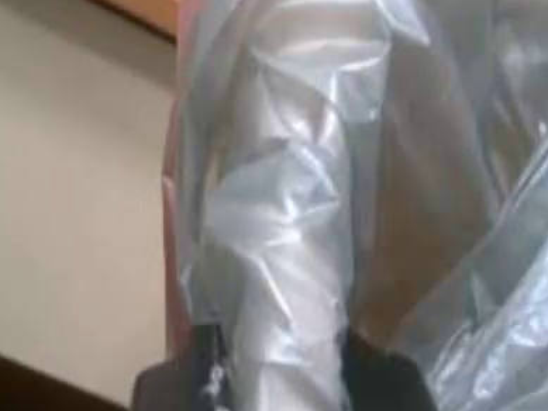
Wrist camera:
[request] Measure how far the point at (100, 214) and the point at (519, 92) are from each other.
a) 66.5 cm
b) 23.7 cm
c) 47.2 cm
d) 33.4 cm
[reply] b
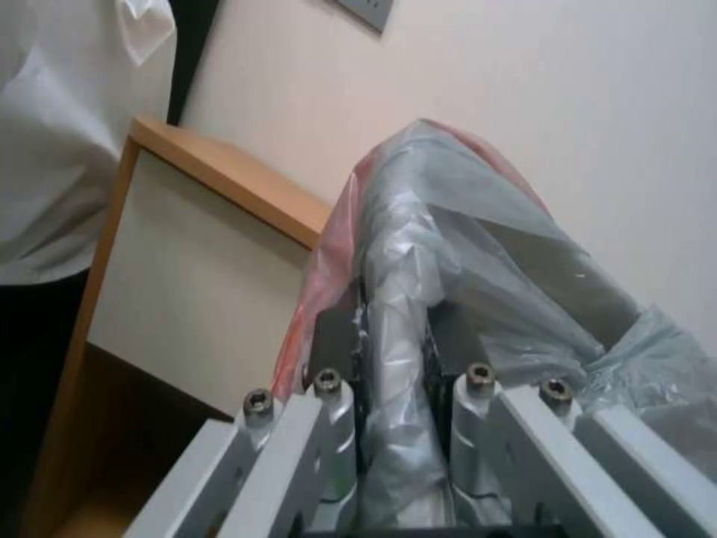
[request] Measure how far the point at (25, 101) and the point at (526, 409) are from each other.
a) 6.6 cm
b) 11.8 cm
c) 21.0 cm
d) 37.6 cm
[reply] d
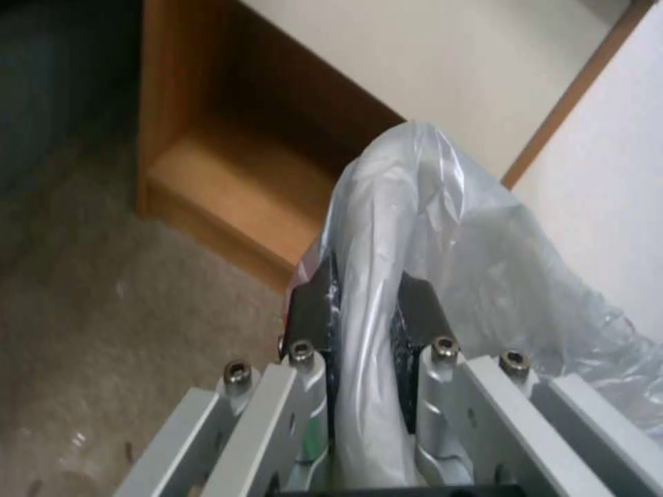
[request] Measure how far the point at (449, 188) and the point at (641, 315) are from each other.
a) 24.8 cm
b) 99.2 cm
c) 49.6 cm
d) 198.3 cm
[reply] b
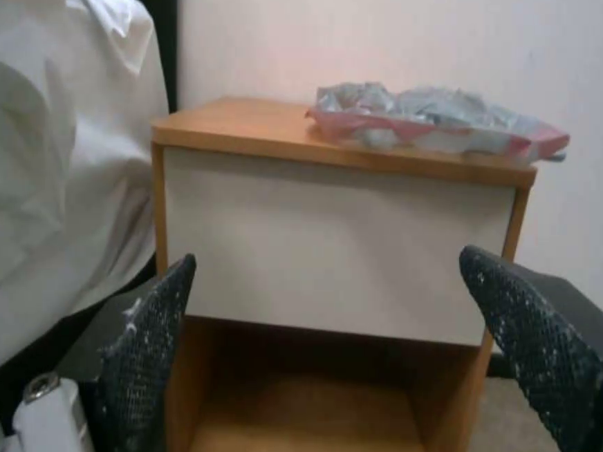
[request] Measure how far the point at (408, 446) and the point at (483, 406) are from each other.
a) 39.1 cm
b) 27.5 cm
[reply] b
